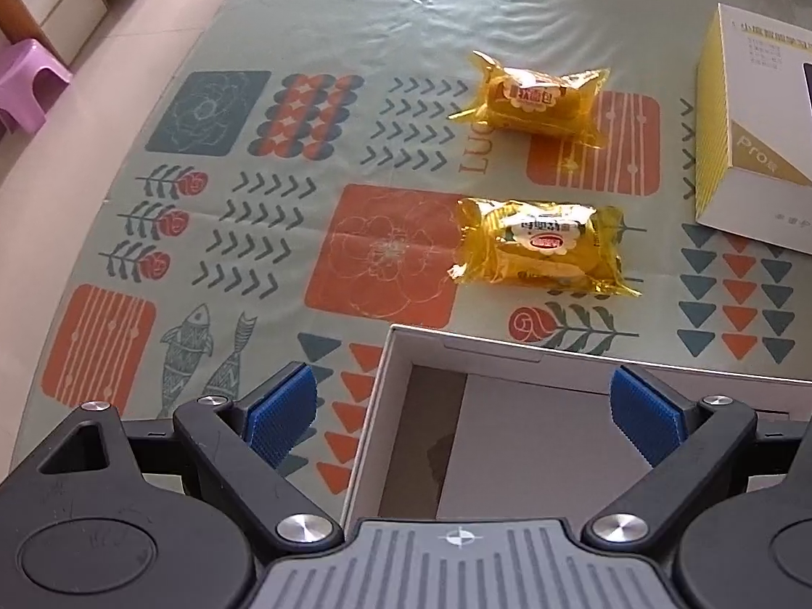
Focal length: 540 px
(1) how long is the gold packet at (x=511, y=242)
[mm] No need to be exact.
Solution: 99 millimetres.
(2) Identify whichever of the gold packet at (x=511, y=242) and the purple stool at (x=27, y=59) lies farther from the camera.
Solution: The purple stool.
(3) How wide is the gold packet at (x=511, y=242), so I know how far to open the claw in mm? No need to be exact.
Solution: 54 millimetres.
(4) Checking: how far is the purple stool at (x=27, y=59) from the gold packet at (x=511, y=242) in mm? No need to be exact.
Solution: 2142 millimetres.
